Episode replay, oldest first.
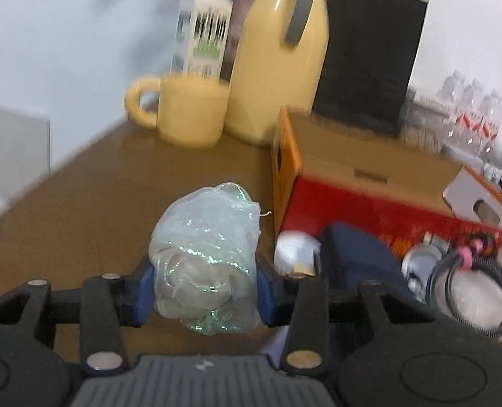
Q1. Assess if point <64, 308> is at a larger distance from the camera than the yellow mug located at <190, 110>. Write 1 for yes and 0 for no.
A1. 0

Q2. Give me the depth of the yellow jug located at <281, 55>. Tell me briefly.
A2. 453 mm.

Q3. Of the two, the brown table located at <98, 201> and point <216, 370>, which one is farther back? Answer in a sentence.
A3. The brown table located at <98, 201> is further away.

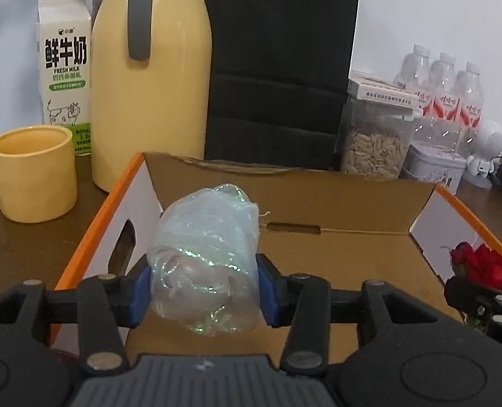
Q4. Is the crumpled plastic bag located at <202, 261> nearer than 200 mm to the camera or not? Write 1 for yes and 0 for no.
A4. 1

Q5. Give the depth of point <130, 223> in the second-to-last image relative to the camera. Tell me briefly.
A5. Around 278 mm.

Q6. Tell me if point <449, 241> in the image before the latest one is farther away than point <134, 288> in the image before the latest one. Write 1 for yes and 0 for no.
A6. 1

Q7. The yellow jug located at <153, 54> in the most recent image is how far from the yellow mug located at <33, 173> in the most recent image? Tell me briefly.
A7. Just about 163 mm.

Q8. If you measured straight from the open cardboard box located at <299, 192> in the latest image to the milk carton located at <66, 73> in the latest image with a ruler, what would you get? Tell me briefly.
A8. Around 333 mm.

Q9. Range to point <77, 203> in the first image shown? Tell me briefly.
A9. 279 mm from the camera.

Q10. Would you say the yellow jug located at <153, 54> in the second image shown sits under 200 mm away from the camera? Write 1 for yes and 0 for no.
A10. 0

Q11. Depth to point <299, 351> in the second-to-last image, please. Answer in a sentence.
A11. I'd say 68 mm.

